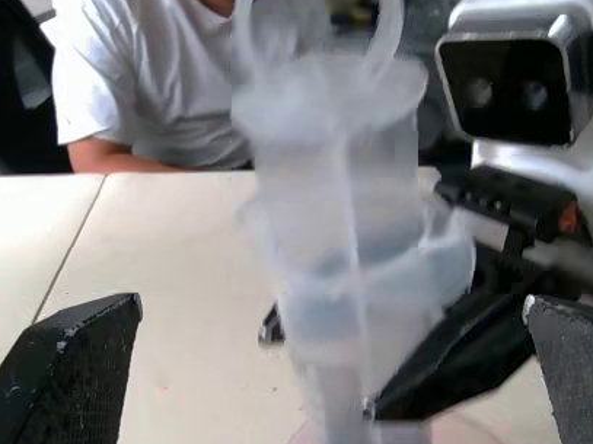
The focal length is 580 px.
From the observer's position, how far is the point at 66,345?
7.1 centimetres

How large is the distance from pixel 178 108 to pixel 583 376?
3.055 feet

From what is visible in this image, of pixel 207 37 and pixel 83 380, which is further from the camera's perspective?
pixel 207 37

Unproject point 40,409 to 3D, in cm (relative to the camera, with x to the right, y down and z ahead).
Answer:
(-2.9, 2.1, 6.2)

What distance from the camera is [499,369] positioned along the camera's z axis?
14.6cm

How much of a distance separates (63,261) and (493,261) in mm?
422

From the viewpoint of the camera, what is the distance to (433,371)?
0.13 m

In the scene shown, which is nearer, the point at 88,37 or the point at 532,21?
the point at 532,21

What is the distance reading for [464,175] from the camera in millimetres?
195

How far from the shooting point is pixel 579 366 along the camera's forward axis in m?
0.08

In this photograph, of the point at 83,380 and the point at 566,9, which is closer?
the point at 83,380

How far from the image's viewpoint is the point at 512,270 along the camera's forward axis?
16.7 centimetres

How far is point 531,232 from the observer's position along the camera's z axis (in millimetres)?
166

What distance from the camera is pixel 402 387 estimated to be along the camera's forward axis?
131 millimetres

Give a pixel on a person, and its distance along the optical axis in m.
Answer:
[177, 53], 0.922 m

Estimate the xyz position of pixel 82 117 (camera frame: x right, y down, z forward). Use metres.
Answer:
(-0.323, -0.157, 0.868)

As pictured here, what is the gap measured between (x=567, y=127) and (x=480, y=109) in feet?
0.09

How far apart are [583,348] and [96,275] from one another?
449 millimetres
